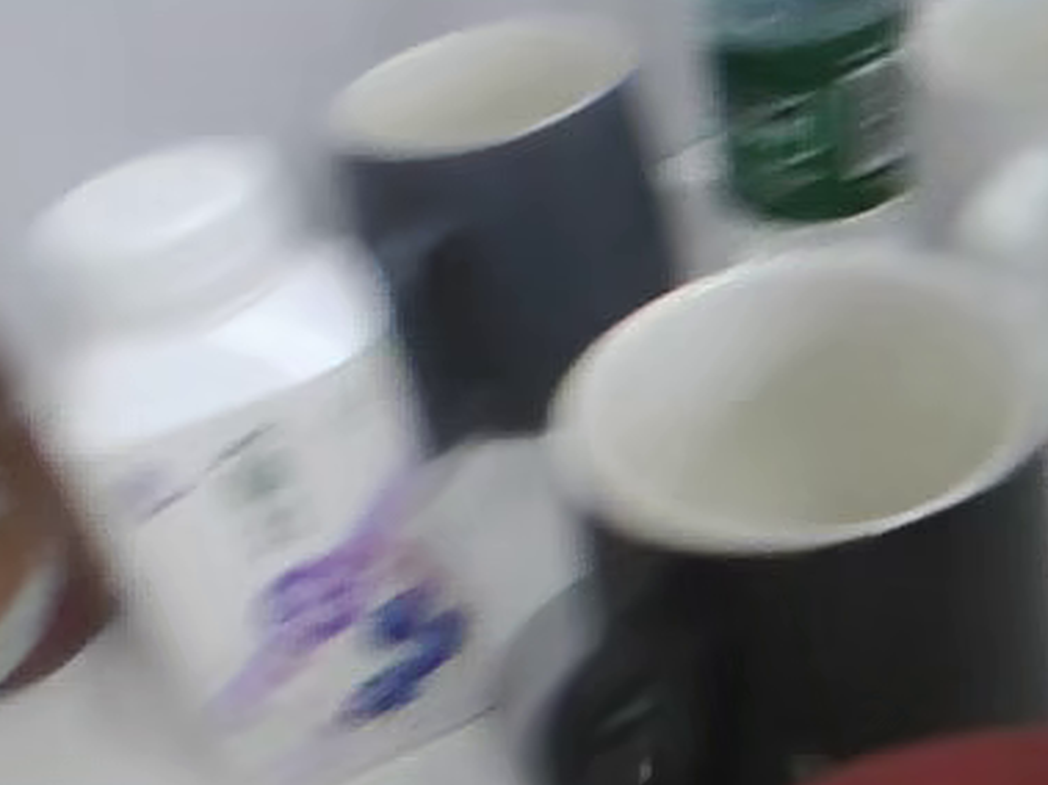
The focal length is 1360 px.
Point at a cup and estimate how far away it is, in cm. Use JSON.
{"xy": [490, 147], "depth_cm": 32.5}
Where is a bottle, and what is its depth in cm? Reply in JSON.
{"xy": [230, 415], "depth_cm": 23.6}
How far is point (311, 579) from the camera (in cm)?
25.6
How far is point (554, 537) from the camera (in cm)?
33.6
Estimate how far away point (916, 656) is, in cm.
20.3
